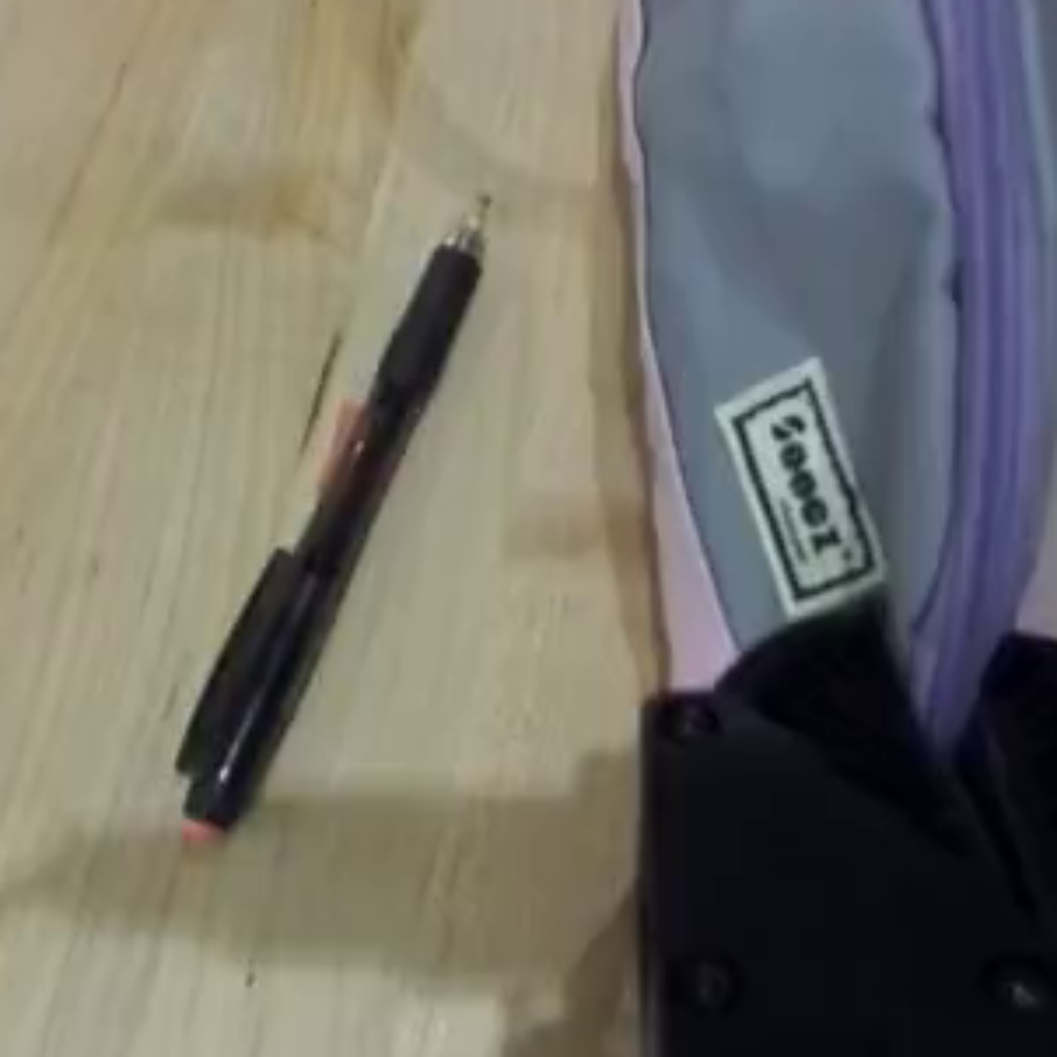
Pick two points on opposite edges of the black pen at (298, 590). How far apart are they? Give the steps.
Real size ~ 14.3 cm
Edge pixels: (189, 833), (467, 217)
Size in pixels = sqrt((467 - 189)**2 + (833 - 217)**2) = 676 px
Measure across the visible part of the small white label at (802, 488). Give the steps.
Real size ~ 1.8 cm
Edge pixels: (752, 505), (851, 472)
Size in pixels = sqrt((851 - 752)**2 + (505 - 472)**2) = 104 px
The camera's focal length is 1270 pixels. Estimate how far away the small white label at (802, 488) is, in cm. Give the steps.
Depth = focal length * real size / size in pixels = 1270 * 1.8 / 104 = 22.0 cm
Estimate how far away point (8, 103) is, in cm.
28.6
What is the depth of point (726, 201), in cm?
22.1
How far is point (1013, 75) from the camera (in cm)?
20.0
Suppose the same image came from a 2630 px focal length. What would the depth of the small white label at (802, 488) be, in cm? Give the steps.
Depth = focal length * real size / size in pixels = 2630 * 1.8 / 104 = 45.5 cm
